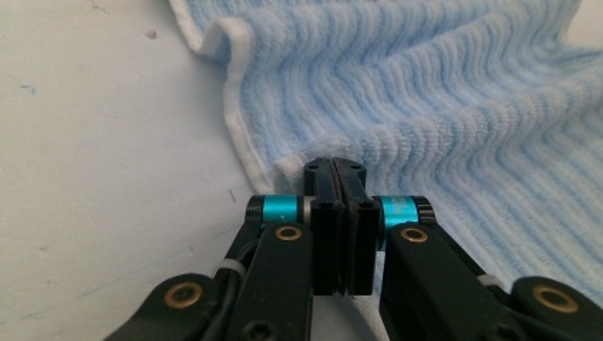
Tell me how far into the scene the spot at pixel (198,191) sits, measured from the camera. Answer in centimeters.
Around 11.3 centimeters.
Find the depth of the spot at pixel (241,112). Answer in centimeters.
Around 13.5 centimeters.
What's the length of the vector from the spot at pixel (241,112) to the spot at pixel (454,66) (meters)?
Around 0.122 meters.
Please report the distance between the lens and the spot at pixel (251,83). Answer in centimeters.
Around 13.7 centimeters.
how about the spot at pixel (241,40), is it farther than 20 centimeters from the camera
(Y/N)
N.
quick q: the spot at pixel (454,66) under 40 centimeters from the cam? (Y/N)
Y.
